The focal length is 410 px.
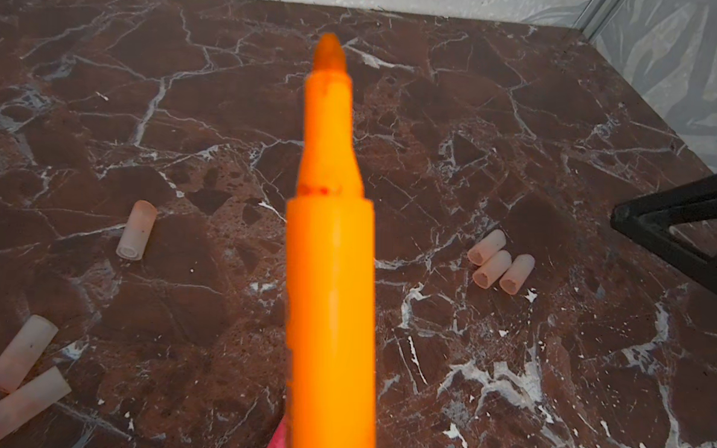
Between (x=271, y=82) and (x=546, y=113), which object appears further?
(x=546, y=113)

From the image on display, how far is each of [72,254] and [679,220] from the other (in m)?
0.381

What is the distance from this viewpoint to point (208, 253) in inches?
10.80

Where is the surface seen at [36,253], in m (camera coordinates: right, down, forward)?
(-0.200, 0.017, 0.238)

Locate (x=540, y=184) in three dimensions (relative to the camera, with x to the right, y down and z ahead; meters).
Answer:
(0.188, -0.037, 0.440)

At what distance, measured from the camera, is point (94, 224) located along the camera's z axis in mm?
260

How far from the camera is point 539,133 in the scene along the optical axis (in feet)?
1.629

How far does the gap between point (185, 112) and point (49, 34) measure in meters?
0.139

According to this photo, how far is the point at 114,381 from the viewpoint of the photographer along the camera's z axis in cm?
21.3

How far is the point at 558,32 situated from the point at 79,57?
66.8cm

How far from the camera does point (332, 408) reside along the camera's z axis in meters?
0.061

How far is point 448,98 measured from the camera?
481 millimetres

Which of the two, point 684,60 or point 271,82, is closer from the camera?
point 271,82

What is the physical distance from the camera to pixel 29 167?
0.880ft

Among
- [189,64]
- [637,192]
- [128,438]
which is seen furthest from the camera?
[637,192]

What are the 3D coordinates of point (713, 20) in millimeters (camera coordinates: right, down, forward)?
(503, -269, 629)

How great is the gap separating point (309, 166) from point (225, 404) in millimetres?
202

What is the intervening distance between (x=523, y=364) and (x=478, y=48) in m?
0.417

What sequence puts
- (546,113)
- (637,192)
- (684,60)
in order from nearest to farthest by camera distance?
(637,192), (546,113), (684,60)

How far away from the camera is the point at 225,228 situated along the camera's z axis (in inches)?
11.39

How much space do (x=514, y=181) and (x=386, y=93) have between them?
0.521ft

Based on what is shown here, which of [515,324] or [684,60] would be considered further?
[684,60]

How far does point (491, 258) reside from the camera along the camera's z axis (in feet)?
1.124
